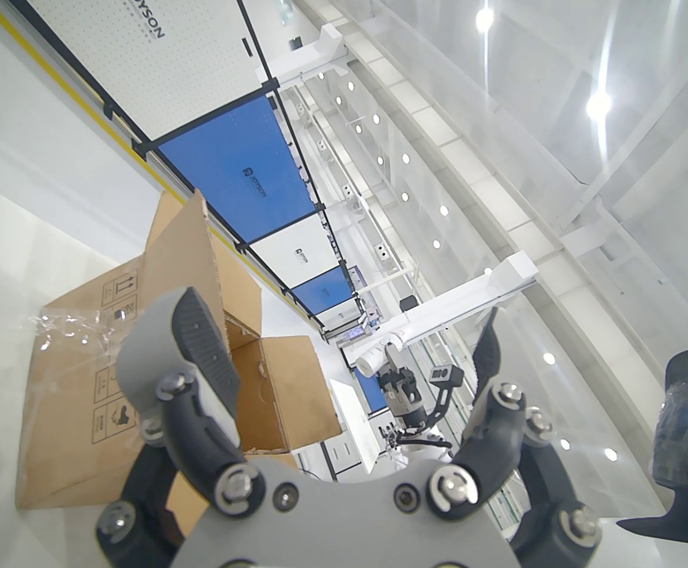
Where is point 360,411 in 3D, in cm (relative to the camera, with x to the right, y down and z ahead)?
(14.5, 108.1, 238.1)

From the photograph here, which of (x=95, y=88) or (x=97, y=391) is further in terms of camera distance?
(x=95, y=88)

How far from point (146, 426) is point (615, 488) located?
22.367 feet

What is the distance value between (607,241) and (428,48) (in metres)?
4.182

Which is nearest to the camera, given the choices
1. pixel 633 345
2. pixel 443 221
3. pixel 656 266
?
pixel 656 266

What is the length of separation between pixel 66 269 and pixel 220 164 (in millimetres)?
2495

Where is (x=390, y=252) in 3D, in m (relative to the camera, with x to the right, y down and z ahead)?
(1.123, -0.763, 6.946)

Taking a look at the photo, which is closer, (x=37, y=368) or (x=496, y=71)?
(x=37, y=368)

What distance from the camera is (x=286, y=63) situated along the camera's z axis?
5.786 meters

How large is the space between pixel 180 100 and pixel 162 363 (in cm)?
260.2

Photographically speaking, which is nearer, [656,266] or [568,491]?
[568,491]

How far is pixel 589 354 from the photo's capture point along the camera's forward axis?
3.967 meters

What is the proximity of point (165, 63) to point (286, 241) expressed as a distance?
2.214 meters

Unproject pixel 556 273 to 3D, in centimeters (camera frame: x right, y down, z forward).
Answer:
(307.9, -15.8, 406.5)

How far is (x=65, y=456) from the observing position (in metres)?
0.238

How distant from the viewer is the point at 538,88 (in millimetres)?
3424

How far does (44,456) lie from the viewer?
24.2 centimetres

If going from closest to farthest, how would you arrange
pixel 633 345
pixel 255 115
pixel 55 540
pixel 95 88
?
pixel 55 540
pixel 95 88
pixel 255 115
pixel 633 345

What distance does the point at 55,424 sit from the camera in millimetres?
257

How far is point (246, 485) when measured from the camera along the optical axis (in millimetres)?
55

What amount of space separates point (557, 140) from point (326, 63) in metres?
4.734

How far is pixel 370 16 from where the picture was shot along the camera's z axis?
5821 mm

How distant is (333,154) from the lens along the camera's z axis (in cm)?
708.3
